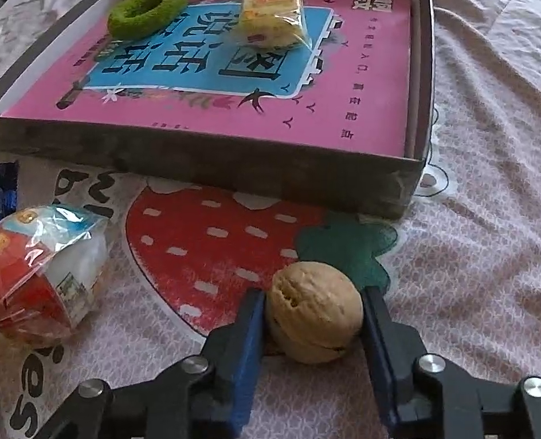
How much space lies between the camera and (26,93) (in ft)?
0.756

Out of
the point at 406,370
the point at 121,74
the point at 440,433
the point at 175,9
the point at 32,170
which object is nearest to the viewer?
the point at 440,433

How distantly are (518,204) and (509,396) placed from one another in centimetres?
10.1

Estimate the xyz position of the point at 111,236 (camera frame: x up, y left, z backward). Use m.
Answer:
(-0.008, 0.075, -0.153)

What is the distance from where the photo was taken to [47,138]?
0.172 meters

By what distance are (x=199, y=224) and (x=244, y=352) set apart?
73 mm

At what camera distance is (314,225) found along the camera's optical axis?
0.143 metres

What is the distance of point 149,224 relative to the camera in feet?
0.504

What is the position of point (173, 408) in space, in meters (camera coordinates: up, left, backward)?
(-0.041, 0.022, -0.067)

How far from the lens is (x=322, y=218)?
0.144 m

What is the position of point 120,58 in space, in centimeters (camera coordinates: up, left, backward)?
(12.0, 11.8, -23.1)

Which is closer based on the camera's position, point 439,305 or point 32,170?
point 439,305

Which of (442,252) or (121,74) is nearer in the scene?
(442,252)

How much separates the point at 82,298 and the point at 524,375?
0.162 m

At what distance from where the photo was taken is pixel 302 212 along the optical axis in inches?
5.78

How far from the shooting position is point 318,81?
0.185 metres

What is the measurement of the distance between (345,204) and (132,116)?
0.442 ft

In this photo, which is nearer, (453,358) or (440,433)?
(440,433)

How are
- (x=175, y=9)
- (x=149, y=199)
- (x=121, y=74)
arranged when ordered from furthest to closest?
(x=175, y=9) > (x=121, y=74) > (x=149, y=199)

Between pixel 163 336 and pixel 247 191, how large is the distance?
0.071m

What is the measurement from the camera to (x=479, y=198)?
0.137 m

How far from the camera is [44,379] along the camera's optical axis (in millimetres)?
113

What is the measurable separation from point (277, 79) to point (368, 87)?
0.172 feet
